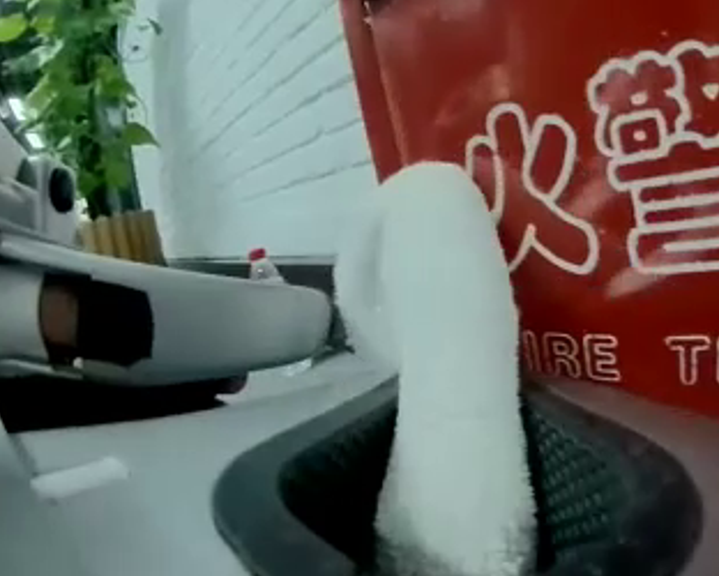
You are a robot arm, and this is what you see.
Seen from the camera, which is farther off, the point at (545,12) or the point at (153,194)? the point at (153,194)
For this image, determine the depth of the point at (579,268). around 8.9 centimeters
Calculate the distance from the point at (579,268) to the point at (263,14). around 78.4 centimeters
